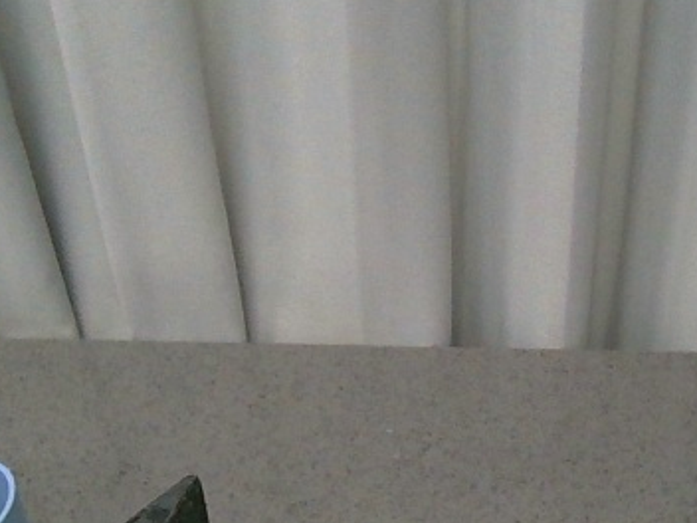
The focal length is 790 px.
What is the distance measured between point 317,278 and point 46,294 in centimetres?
22.4

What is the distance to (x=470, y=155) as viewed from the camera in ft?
1.988

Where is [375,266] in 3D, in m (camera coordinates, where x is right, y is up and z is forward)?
(0.022, -0.004, 0.614)

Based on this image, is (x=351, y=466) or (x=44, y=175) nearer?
(x=351, y=466)

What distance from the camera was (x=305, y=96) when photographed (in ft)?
1.867

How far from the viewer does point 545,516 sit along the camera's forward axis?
18.12 inches

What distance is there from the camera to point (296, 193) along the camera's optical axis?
610 millimetres

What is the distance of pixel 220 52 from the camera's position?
59.0cm

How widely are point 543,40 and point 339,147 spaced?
0.523ft

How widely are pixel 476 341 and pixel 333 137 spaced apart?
0.719 feet

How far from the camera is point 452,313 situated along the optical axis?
25.95 inches

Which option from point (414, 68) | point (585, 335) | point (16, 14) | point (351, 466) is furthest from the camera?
point (585, 335)

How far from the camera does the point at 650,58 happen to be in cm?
56.0

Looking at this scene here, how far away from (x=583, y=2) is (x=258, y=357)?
0.357 m

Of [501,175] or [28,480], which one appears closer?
[28,480]

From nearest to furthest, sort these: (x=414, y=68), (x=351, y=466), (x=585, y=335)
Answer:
(x=351, y=466)
(x=414, y=68)
(x=585, y=335)

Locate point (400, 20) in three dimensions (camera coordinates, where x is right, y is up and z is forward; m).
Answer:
(0.036, 0.159, 0.535)

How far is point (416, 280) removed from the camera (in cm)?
62.4

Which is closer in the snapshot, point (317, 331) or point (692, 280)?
point (692, 280)

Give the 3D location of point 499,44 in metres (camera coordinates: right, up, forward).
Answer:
(0.107, 0.152, 0.557)

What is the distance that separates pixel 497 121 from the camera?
0.584m

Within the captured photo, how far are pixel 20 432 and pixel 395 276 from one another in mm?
291

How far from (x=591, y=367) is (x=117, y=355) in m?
0.379
